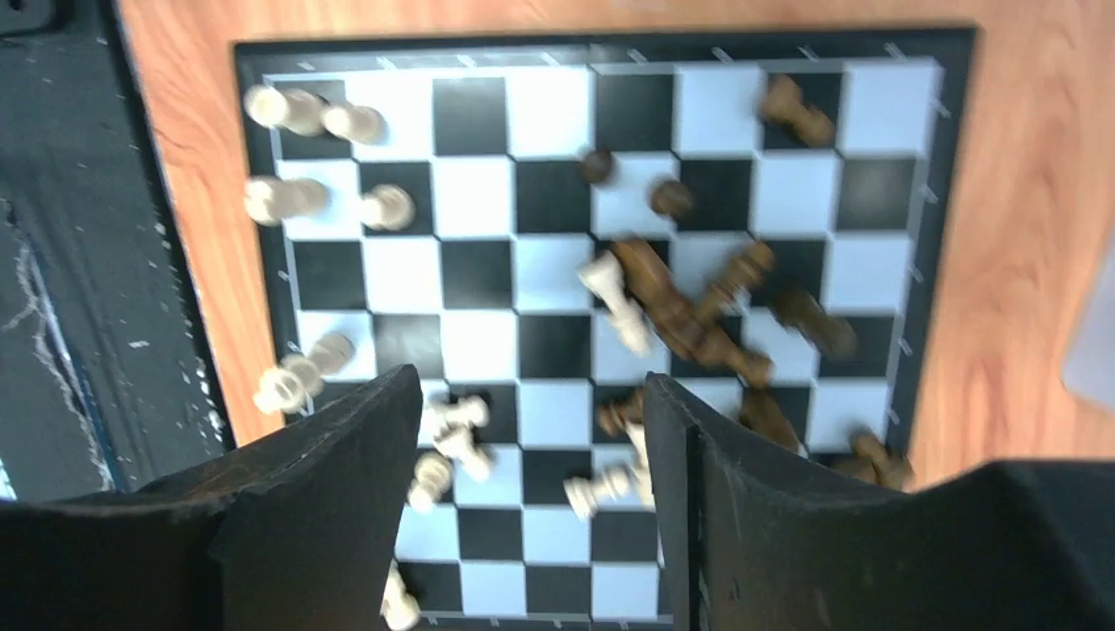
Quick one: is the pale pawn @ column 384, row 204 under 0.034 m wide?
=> yes
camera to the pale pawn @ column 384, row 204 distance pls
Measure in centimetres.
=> 21.2 cm
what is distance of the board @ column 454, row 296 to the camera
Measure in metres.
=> 0.239 m
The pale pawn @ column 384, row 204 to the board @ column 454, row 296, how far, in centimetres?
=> 4.8 cm
